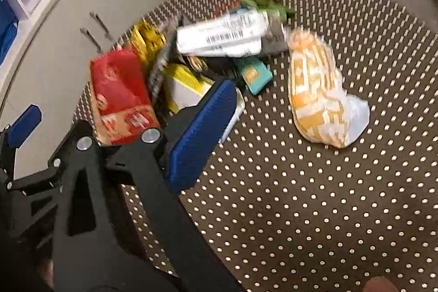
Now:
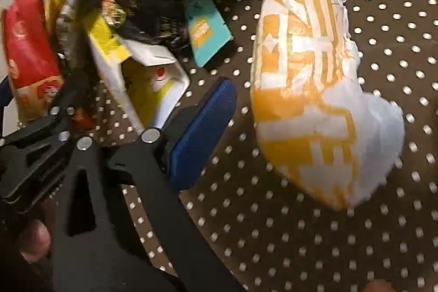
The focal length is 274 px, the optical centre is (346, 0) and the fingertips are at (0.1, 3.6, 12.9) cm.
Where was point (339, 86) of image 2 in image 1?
[333, 90]
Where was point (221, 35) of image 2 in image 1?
[266, 75]
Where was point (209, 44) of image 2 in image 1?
[257, 81]
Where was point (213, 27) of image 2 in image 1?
[260, 71]
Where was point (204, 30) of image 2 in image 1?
[254, 74]
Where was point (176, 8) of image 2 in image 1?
[231, 62]
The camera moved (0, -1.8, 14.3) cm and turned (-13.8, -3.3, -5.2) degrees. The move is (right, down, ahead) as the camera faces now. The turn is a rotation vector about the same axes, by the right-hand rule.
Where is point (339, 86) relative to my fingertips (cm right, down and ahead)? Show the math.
In image 1: (333, 90)
Lens distortion: small
With the camera's turn undone = (333, 90) rotated by (13.8, 3.3, 5.2) degrees = (344, 20)
Shift in y = 20 − 86 = -66 px
Pixels from centre = 20 − 0 = 20 px
Depth = (focal length × move down − pixels from centre × move ahead) ÷ shift = (274 × (-1.8) − 20 × 14.3) ÷ (-66) = (-493.2 − 286) ÷ (-66) = -779.2 ÷ (-66) = 11.8 cm
Right of the camera ≈ -0.3 cm
Down from the camera ≈ 3.9 cm
Offset = (right, down, depth) − fingertips = (-0.3, 3.9, 11.8) − (0.1, 3.6, 12.9) = (-0.4, 0.3, -1.1) cm
Between the fingers? yes
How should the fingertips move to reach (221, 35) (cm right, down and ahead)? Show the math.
In image 1: (266, 75)
Lens distortion: significant, but it mostly cancels in the depth
With the camera's turn undone = (266, 75) rotated by (13.8, 3.3, 5.2) degrees = (282, 0)
Shift in x = 282 − 221 = 61 px
Pixels from centre = 282 − 346 = -64 px
Depth = (focal length × move right − pixels from centre × move ahead) ÷ shift = (274 × 0 − (-64) × 14.3) ÷ 61 = (0 − (-915.2)) ÷ 61 = 915.2 ÷ 61 = 15.0 cm
Right of the camera ≈ -7.5 cm
Down from the camera ≈ 2.1 cm
Offset = (right, down, depth) − fingertips = (-7.5, 2.1, 15.0) − (0.1, 3.6, 12.9) = (-7.6, -1.5, 2.1) cm
Between the fingers? no
